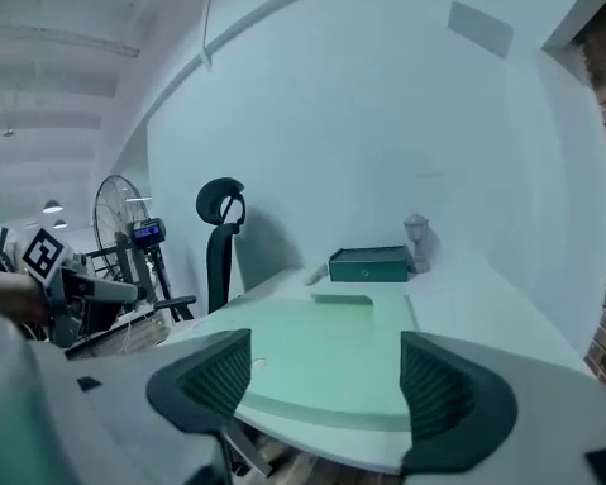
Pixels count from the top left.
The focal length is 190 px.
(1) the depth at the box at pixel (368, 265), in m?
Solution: 0.542
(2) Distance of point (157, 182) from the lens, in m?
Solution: 1.402
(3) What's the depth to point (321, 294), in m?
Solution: 0.492
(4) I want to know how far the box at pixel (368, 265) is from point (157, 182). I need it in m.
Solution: 1.775
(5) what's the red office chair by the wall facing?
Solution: the office chair by the wall isn't red, it's black.
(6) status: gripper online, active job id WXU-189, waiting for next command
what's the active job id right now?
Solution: it's WXU-189
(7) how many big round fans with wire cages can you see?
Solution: just one
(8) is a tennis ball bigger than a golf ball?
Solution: yes, a tennis ball is quite a bit bigger than a golf ball.
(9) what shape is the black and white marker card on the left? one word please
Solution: square
